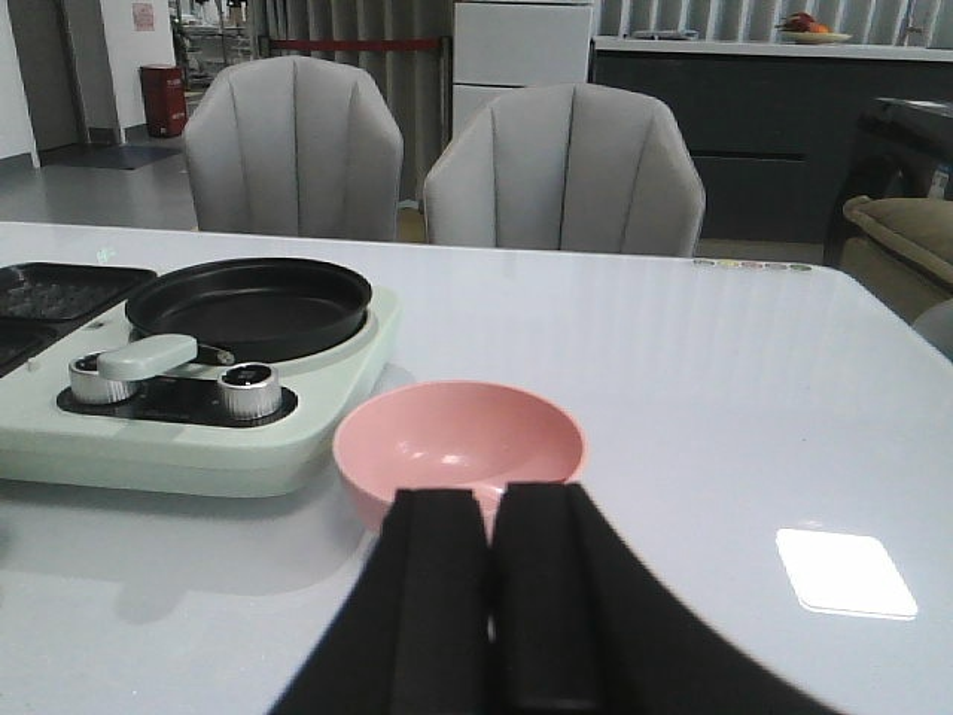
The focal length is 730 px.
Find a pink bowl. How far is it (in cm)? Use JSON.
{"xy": [454, 432], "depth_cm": 43.9}
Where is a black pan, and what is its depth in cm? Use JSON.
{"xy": [249, 309], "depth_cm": 55.4}
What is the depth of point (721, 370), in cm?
61.1
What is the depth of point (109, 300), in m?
0.565
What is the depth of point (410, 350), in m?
0.625
